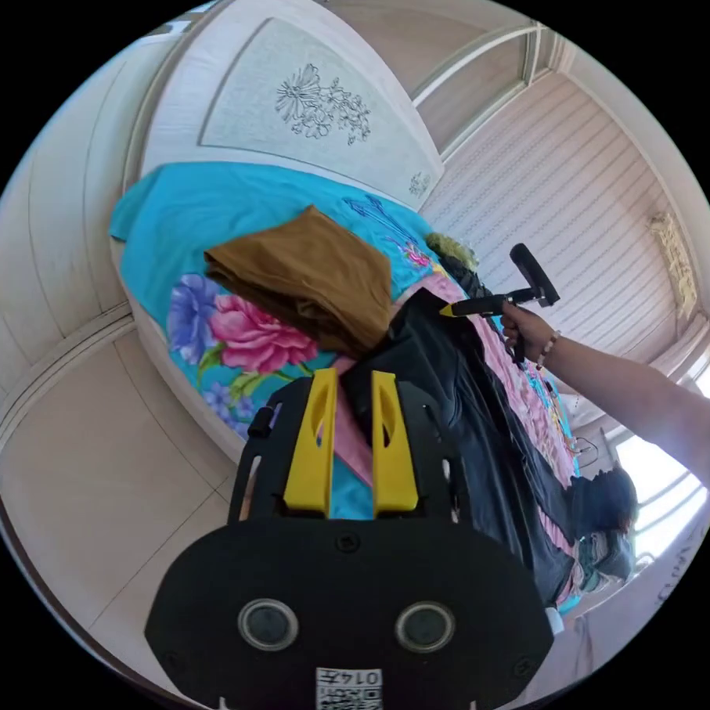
point (237, 346) range from camera: 9.3 inches
farthest of point (397, 295) and point (226, 228): point (397, 295)
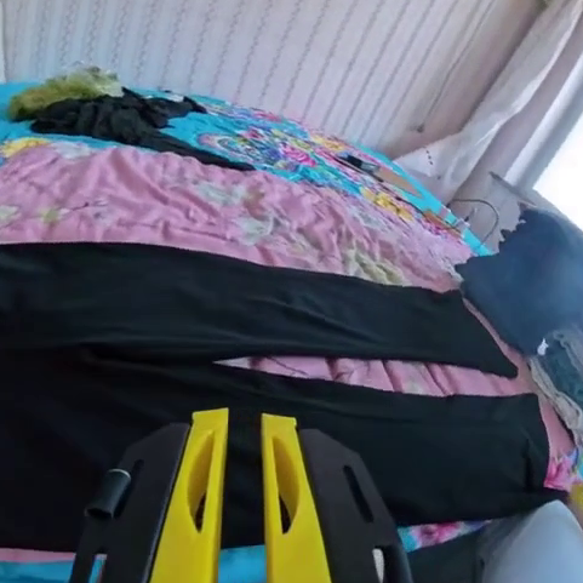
point (315, 398) range from camera: 15.5 inches
farthest of point (103, 264) and point (331, 581): point (103, 264)
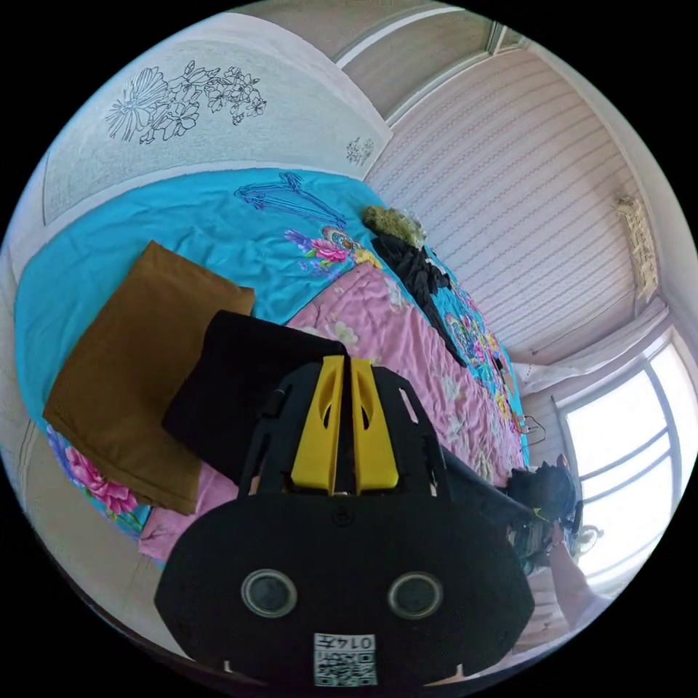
point (279, 238) range from camera: 19.0 inches
farthest of point (275, 266) and point (492, 203): point (492, 203)
